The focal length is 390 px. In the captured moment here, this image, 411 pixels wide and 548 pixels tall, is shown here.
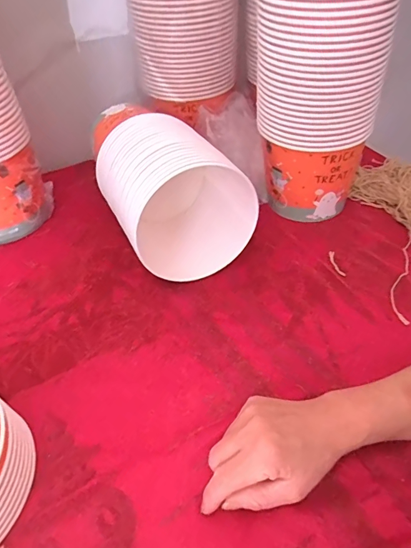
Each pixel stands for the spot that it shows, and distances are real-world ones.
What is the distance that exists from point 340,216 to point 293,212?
2.87 inches

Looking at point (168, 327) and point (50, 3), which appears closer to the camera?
point (168, 327)

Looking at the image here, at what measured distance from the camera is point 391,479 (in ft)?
1.130

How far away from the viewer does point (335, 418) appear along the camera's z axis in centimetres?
33.5

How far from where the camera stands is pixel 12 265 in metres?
0.589

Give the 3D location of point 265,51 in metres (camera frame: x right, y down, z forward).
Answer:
(0.076, -0.278, 0.475)

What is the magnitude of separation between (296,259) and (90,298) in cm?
28.3

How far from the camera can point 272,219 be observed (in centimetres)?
61.2

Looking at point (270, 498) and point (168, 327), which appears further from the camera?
point (168, 327)

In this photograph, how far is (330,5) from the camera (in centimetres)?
38.8

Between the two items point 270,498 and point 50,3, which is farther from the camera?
point 50,3

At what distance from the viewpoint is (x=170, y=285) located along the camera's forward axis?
51.9 cm

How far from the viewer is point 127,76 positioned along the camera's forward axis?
701mm

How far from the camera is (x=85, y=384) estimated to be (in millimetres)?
432

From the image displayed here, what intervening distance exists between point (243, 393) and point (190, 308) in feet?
0.436

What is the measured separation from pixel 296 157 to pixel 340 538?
16.66 inches

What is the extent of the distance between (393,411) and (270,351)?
0.146 meters

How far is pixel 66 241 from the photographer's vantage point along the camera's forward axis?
24.49 inches

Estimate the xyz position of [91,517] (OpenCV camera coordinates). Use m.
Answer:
(-0.096, 0.207, 0.346)

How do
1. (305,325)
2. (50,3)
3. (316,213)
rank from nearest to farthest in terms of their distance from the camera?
1. (305,325)
2. (316,213)
3. (50,3)

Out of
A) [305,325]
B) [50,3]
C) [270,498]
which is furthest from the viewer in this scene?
[50,3]

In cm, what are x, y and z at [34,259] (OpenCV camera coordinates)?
(-25.3, -2.2, 59.8)

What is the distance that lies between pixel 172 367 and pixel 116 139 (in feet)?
0.999
